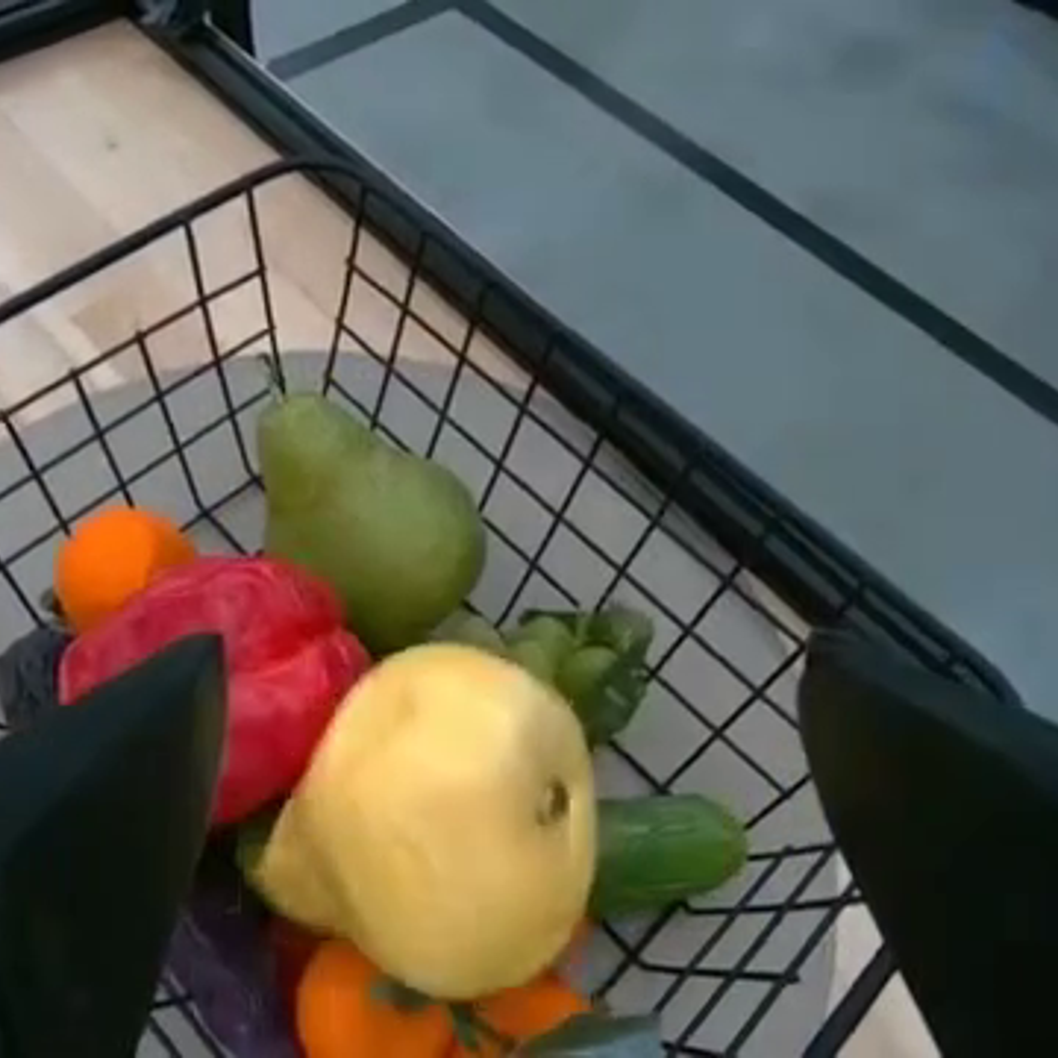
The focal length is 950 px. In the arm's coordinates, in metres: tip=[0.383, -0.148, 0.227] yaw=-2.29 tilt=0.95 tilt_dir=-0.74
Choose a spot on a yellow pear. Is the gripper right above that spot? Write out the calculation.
Yellow pear: pixel (424, 856)
Going straight down, the gripper lands at: (452, 924)
Gap right in the image ≈ -0.007 m
Gap up in the image ≈ 0.014 m
Image right, in the arm's axes = (cos(yaw), sin(yaw)) = (cos(-2.29), sin(-2.29)) = (-0.659, -0.752)
Image up, in the arm's axes = (-sin(yaw), cos(yaw)) = (0.752, -0.659)
Move = gap right × image right + gap up × image up = -0.007 × (-0.659, -0.752) + 0.014 × (0.752, -0.659) = (0.015, -0.004) m
Target = tip + move = (0.383, -0.148) + (0.015, -0.004) = (0.398, -0.152) m
Length of the move = √(0.015² + (-0.004)²) = 0.016 m
Lined up (within 0.02 m)? 0.016 < 0.02, so yes
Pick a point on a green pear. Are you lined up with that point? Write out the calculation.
Green pear: pixel (374, 518)
Going straight down, the gripper lands at: (452, 924)
Gap right in the image ≈ -0.023 m
Gap up in the image ≈ 0.125 m
Image right, in the arm's axes = (cos(yaw), sin(yaw)) = (cos(-2.29), sin(-2.29)) = (-0.659, -0.752)
Image up, in the arm's axes = (-sin(yaw), cos(yaw)) = (0.752, -0.659)
Move = gap right × image right + gap up × image up = -0.023 × (-0.659, -0.752) + 0.125 × (0.752, -0.659) = (0.109, -0.065) m
Target = tip + move = (0.383, -0.148) + (0.109, -0.065) = (0.492, -0.213) m
Length of the move = √(0.109² + (-0.065)²) = 0.127 m
Lined up (within 0.02 m)? 0.127 ≥ 0.02, so no
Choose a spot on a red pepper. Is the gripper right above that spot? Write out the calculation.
Red pepper: pixel (257, 601)
Going straight down, the gripper lands at: (452, 924)
Gap right in the image ≈ -0.051 m
Gap up in the image ≈ 0.079 m
Image right, in the arm's axes = (cos(yaw), sin(yaw)) = (cos(-2.29), sin(-2.29)) = (-0.659, -0.752)
Image up, in the arm's axes = (-sin(yaw), cos(yaw)) = (0.752, -0.659)
Move = gap right × image right + gap up × image up = -0.051 × (-0.659, -0.752) + 0.079 × (0.752, -0.659) = (0.093, -0.014) m
Target = tip + move = (0.383, -0.148) + (0.093, -0.014) = (0.476, -0.162) m
Length of the move = √(0.093² + (-0.014)²) = 0.094 m
Lined up (within 0.02 m)? 0.094 ≥ 0.02, so no
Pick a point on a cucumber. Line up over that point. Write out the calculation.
Cucumber: pixel (674, 839)
Going straight down, the gripper lands at: (452, 924)
Gap right in the image ≈ 0.072 m
Gap up in the image ≈ 0.039 m
Image right, in the arm's axes = (cos(yaw), sin(yaw)) = (cos(-2.29), sin(-2.29)) = (-0.659, -0.752)
Image up, in the arm's axes = (-sin(yaw), cos(yaw)) = (0.752, -0.659)
Move = gap right × image right + gap up × image up = 0.072 × (-0.659, -0.752) + 0.039 × (0.752, -0.659) = (-0.018, -0.080) m
Target = tip + move = (0.383, -0.148) + (-0.018, -0.080) = (0.365, -0.228) m
Length of the move = √((-0.018)² + (-0.080)²) = 0.082 m
Lined up to begin with (within 0.02 m)? 0.082 ≥ 0.02, so no
